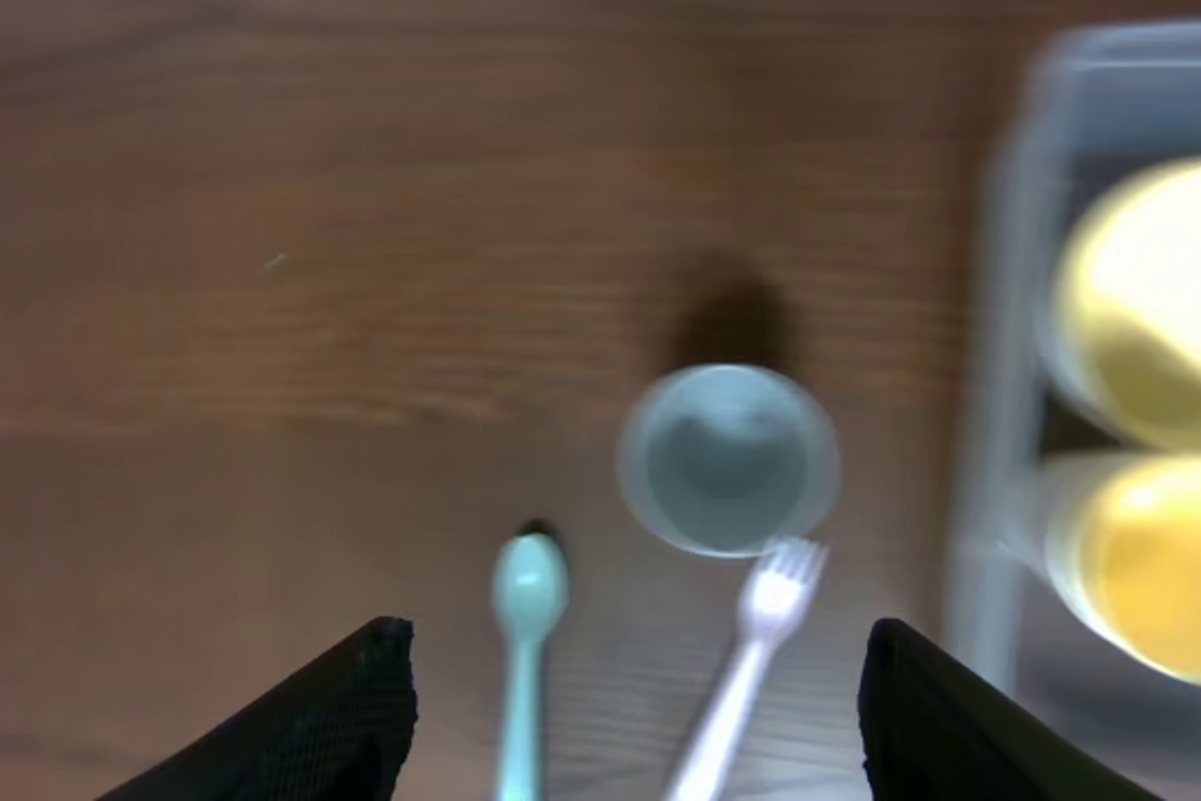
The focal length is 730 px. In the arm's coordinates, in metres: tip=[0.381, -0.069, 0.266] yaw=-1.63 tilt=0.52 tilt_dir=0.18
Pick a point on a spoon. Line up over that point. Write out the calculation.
Spoon: pixel (528, 579)
Spot straight below the gripper: (690, 508)
Offset right in the image ≈ -0.088 m
Offset up in the image ≈ -0.044 m
Image right, in the arm's axes = (cos(yaw), sin(yaw)) = (cos(-1.63), sin(-1.63)) = (-0.059, -0.998)
Image up, in the arm's axes = (-sin(yaw), cos(yaw)) = (0.998, -0.059)
Move = offset right × image right + offset up × image up = -0.088 × (-0.059, -0.998) + (-0.044) × (0.998, -0.059) = (-0.039, 0.090) m
Goal = tip + move = (0.381, -0.069) + (-0.039, 0.090) = (0.342, 0.021) m
Length of the move = √((-0.039)² + 0.090²) = 0.098 m
Already lined up (within 0.02 m)? 0.098 ≥ 0.02, so no
